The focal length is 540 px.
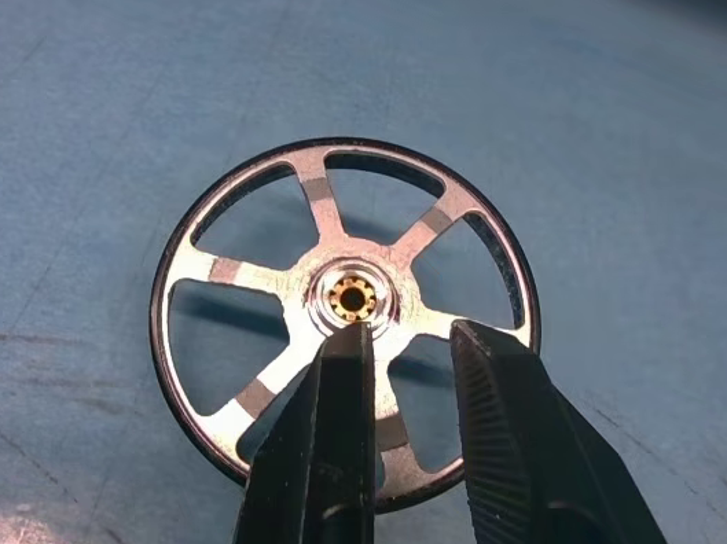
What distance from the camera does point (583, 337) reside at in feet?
0.58

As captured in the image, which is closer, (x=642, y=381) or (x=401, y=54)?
(x=642, y=381)

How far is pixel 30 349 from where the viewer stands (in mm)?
123

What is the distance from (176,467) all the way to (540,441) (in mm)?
84

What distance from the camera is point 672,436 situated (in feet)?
0.55

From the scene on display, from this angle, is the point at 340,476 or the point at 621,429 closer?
the point at 340,476

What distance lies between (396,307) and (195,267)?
45mm

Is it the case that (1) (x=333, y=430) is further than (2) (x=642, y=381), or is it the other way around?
(2) (x=642, y=381)

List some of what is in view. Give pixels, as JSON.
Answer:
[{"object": "dark-rimmed spoked rotor", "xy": [344, 315]}]

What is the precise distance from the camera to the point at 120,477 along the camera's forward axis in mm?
115

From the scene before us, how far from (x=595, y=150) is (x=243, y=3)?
162 mm

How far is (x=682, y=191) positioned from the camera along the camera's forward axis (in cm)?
24.2

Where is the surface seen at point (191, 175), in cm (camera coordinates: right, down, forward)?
(-5.3, -3.0, 16.5)

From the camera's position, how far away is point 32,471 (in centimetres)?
11.0

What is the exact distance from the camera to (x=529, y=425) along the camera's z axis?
0.231 feet

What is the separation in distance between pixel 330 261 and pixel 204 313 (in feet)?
0.14

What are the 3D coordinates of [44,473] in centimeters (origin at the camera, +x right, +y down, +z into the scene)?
(-6.7, 4.3, 11.1)

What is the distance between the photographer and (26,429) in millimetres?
114
